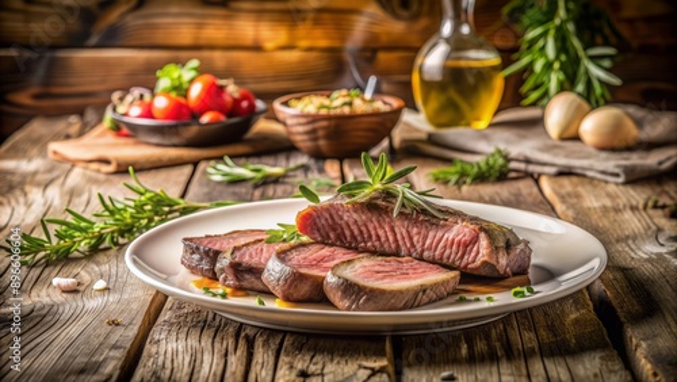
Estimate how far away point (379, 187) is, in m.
1.636
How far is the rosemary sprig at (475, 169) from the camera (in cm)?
260.9
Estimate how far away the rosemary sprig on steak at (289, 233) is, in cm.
164.1
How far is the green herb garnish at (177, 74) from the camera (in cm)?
311.9
